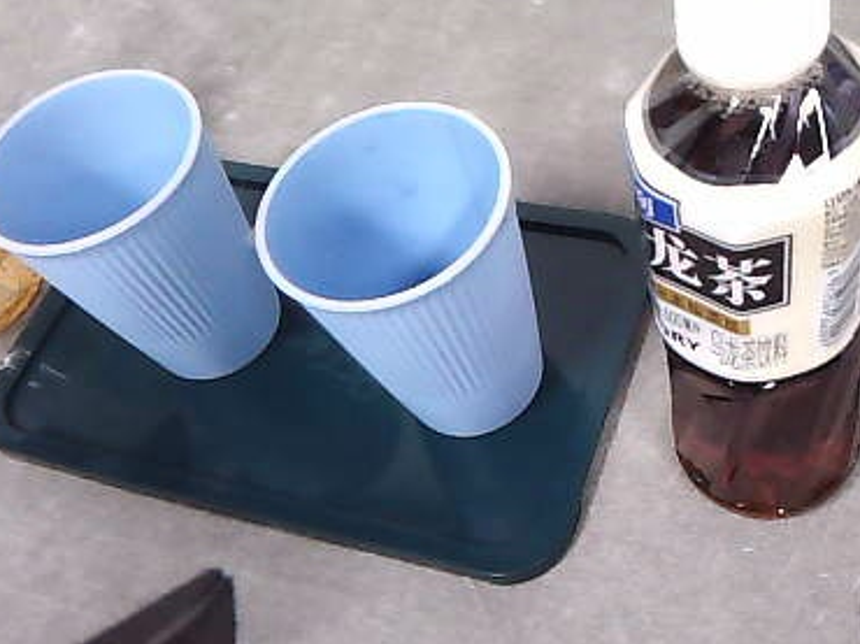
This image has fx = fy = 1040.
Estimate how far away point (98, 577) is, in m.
0.403
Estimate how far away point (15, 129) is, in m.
0.378
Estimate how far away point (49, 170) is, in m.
0.390
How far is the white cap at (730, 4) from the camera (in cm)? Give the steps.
Real size ≈ 3.0 cm
Edge pixels: (675, 4), (828, 4)
Apparent size = 828 - 675 = 153 px
Depth = focal length * real size / apparent size = 1040 * 3.0 / 153 = 20.4 cm
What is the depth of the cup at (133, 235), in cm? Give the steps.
Real size ≈ 7.6 cm
Edge pixels: (81, 305), (207, 137)
Apparent size = sqrt((207 - 81)^2 + (305 - 137)^2) = 210 px
Depth = focal length * real size / apparent size = 1040 * 7.6 / 210 = 37.6 cm
